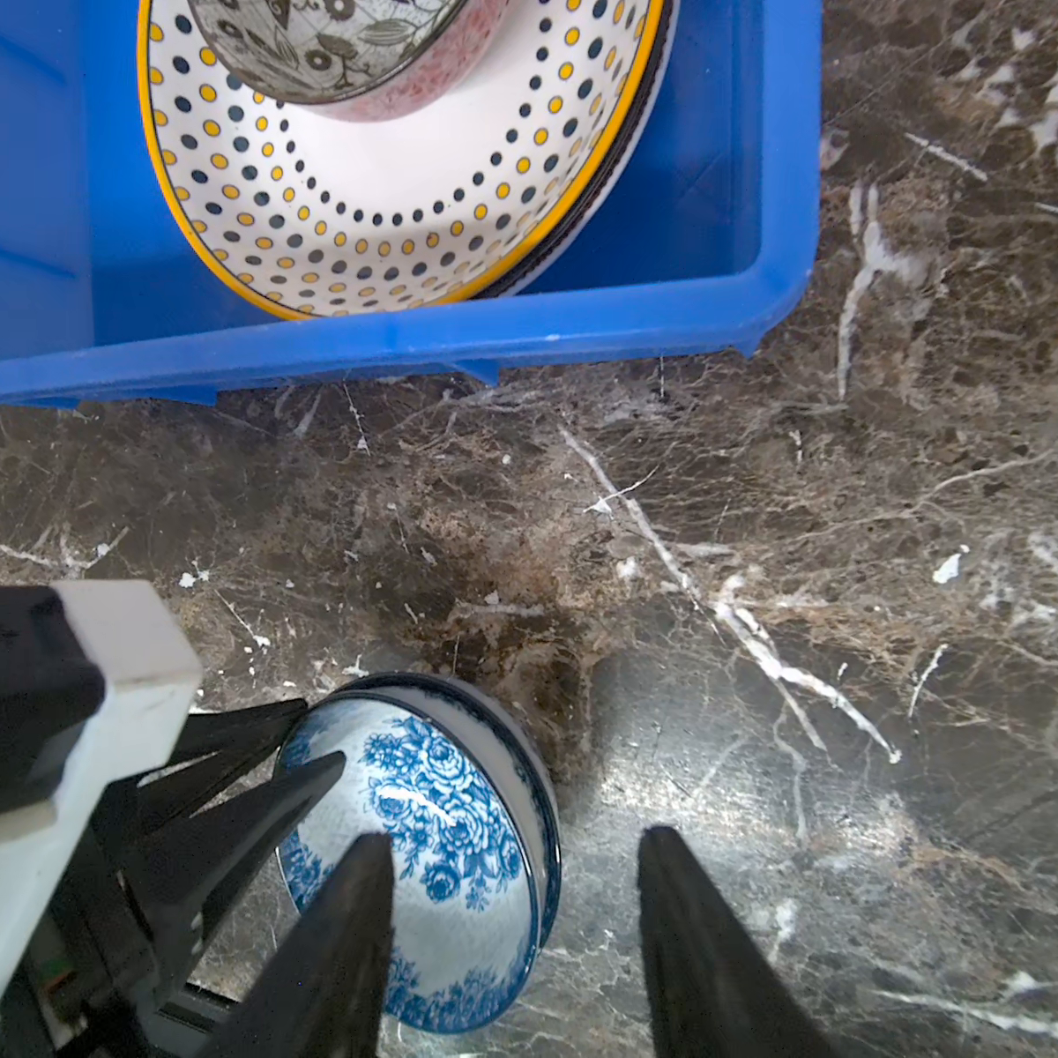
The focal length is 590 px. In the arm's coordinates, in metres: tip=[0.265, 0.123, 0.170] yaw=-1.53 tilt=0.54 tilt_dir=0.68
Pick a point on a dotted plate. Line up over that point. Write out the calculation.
Dotted plate: at (343, 218)
Going straight down, the gripper lands at: (642, 639)
Error right in the picture ≈ -0.116 m
Error up in the picture ≈ 0.161 m
Picture right, in the arm's axes = (cos(yaw), sin(yaw)) = (cos(-1.53), sin(-1.53)) = (0.041, -0.999)
Picture up, in the arm's axes = (-sin(yaw), cos(yaw)) = (0.999, 0.041)
Move = error right · picture right + error up · picture up = -0.116 · (0.041, -0.999) + 0.161 · (0.999, 0.041) = (0.156, 0.122) m
New position = tip + move = (0.265, 0.123) + (0.156, 0.122) = (0.421, 0.245) m
Length of the move = √(0.156² + 0.122²) = 0.198 m
Already lined up (within 0.02 m)? 0.198 ≥ 0.02, so no
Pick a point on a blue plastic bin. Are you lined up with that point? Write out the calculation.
Blue plastic bin: at (26, 273)
Going straight down, the gripper lands at: (642, 639)
Error right in the picture ≈ -0.299 m
Error up in the picture ≈ 0.159 m
Picture right, in the arm's axes = (cos(yaw), sin(yaw)) = (cos(-1.53), sin(-1.53)) = (0.041, -0.999)
Picture up, in the arm's axes = (-sin(yaw), cos(yaw)) = (0.999, 0.041)
Move = error right · picture right + error up · picture up = -0.299 · (0.041, -0.999) + 0.159 · (0.999, 0.041) = (0.147, 0.305) m
New position = tip + move = (0.265, 0.123) + (0.147, 0.305) = (0.412, 0.428) m
Length of the move = √(0.147² + 0.305²) = 0.339 m
Lined up (within 0.02 m)? 0.339 ≥ 0.02, so no
